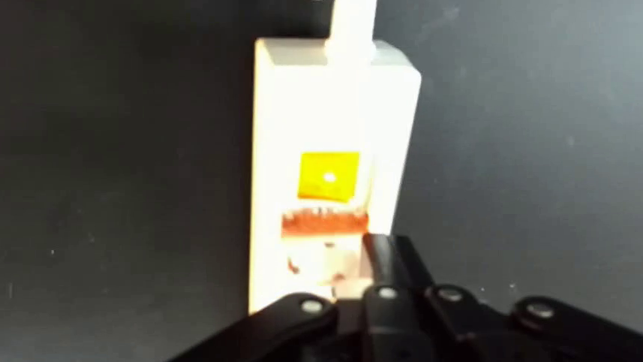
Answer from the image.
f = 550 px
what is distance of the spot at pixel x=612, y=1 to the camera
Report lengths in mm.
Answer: 244 millimeters
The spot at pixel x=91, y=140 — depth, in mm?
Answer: 227 millimeters
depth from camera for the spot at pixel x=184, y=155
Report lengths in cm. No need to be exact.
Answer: 24 centimeters
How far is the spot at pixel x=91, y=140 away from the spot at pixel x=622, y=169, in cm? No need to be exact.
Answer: 25 centimeters
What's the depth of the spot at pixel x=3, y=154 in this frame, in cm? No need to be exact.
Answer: 22 centimeters
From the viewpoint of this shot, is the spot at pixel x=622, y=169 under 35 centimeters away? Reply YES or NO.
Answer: YES
